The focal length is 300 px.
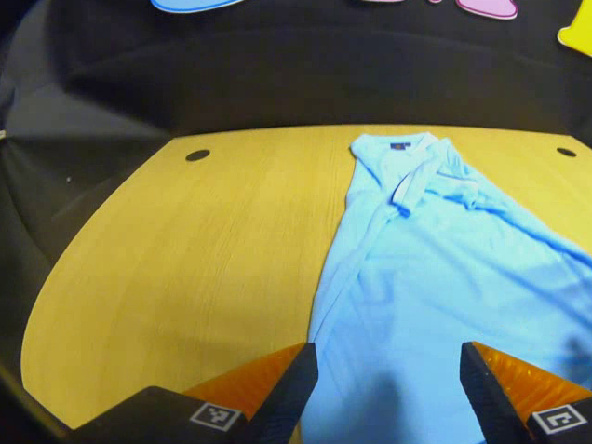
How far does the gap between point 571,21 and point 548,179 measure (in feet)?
1.497

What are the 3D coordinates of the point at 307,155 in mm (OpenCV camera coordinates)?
(17, -130, 512)

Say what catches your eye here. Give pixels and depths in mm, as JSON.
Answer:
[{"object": "collar", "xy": [394, 150], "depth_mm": 485}, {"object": "wooden counter", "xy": [170, 247], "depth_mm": 352}, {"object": "light-blue polo shirt", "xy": [422, 284], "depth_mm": 250}]

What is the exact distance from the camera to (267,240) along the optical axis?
339 millimetres

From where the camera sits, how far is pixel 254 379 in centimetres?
10.5

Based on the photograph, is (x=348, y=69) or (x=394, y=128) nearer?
(x=348, y=69)

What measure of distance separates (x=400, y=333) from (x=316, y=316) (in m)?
0.073

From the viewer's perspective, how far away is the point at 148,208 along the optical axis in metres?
0.436

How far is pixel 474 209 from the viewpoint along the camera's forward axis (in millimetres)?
317

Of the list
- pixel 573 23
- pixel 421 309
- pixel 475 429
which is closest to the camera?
pixel 475 429

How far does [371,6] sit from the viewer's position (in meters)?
0.395

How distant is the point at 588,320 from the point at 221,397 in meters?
0.301

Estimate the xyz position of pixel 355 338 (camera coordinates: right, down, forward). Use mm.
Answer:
(42, 107, 222)

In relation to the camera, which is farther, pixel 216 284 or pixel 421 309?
pixel 216 284

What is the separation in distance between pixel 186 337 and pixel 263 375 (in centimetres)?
16.9

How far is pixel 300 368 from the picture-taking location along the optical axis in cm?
11.7

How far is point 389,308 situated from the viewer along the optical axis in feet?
0.780

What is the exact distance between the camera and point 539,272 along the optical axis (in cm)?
22.3
